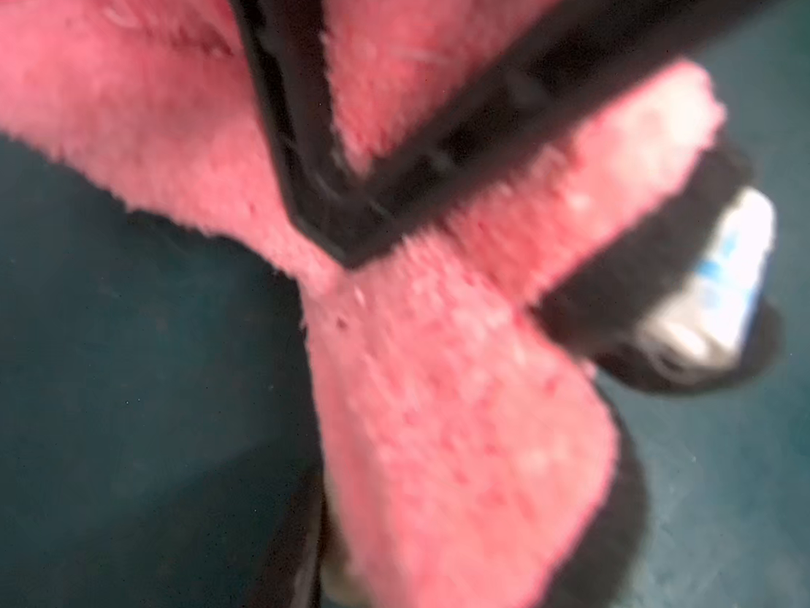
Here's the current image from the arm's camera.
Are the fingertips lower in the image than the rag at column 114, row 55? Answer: yes
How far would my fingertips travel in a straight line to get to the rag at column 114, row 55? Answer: approx. 3.5 inches
